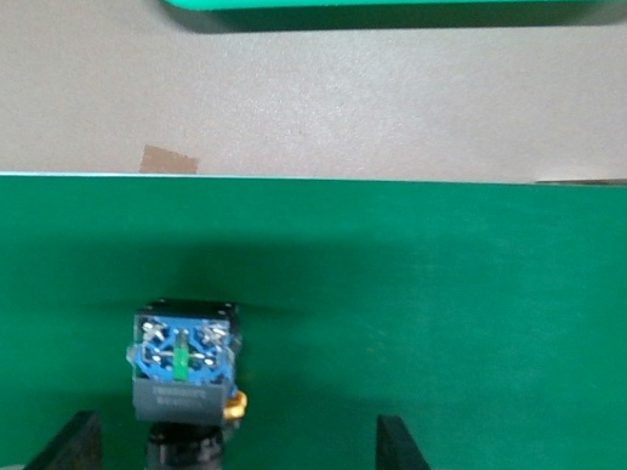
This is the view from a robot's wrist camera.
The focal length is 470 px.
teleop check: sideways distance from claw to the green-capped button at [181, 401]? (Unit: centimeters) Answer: Approximately 2.0 cm to the left.
